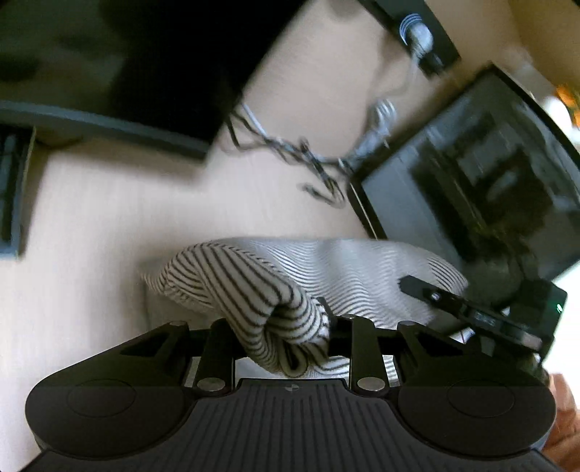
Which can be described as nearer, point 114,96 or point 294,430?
point 294,430

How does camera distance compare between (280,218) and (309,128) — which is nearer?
(280,218)

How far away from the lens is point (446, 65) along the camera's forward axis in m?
0.366

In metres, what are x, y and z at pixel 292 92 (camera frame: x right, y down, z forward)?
(0.001, -0.233, 0.384)

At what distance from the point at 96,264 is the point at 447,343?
241mm

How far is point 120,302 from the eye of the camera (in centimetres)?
18.2

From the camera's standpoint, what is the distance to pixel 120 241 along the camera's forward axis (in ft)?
0.676

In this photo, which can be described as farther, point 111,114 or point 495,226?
point 495,226

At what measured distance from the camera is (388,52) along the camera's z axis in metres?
0.346

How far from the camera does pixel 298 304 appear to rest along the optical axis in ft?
0.304

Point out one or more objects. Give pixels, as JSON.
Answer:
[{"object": "black-and-white striped garment", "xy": [253, 290]}]

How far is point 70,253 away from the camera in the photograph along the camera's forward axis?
6.59 inches

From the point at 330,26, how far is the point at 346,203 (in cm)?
32.7

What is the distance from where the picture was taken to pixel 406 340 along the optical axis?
0.079m

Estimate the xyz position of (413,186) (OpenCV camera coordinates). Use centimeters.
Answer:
(22.1, -9.6, 44.9)

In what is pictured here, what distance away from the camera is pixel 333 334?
0.098m

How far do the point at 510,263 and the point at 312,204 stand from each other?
13.42 inches

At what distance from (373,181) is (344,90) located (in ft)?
0.613
